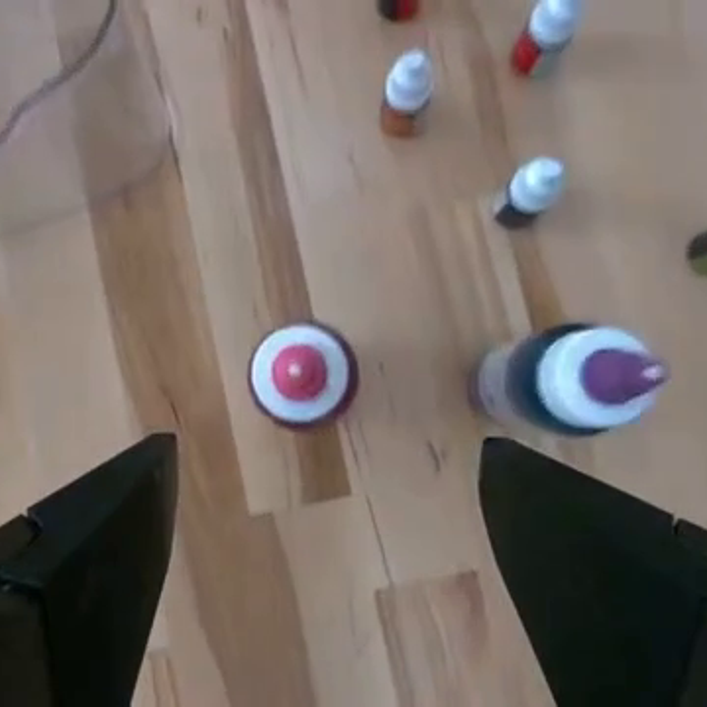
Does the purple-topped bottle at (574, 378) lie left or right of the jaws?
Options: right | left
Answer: right
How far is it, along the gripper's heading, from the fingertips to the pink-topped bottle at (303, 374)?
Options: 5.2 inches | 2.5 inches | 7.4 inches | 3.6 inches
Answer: 2.5 inches
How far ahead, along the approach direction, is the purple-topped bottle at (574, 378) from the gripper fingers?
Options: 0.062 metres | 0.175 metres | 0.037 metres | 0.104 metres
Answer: 0.062 metres
